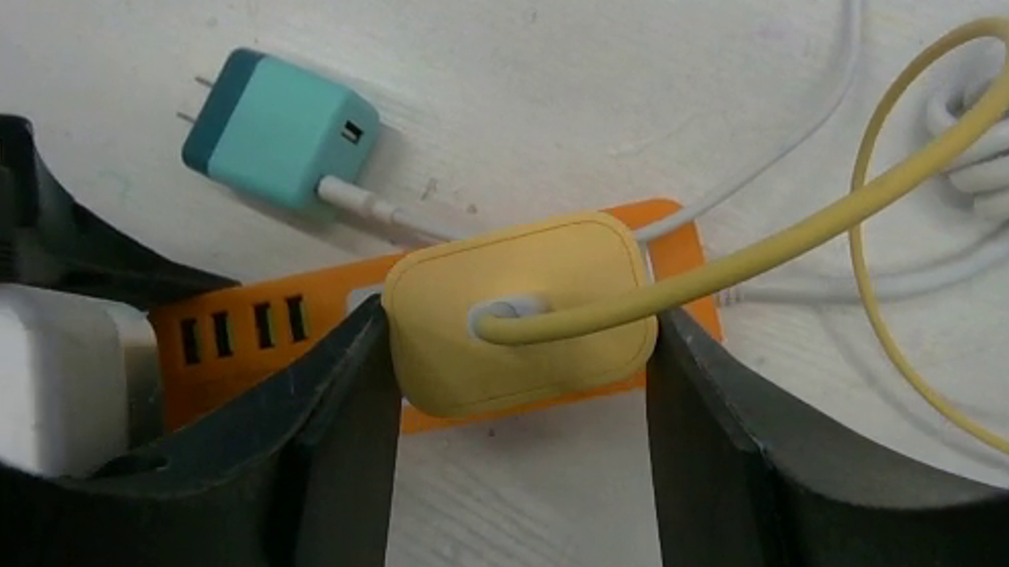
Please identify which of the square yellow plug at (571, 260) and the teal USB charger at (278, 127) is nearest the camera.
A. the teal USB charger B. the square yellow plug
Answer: B
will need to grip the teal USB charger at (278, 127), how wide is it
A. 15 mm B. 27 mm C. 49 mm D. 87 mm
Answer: C
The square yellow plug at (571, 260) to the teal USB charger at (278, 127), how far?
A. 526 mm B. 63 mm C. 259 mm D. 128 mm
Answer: D
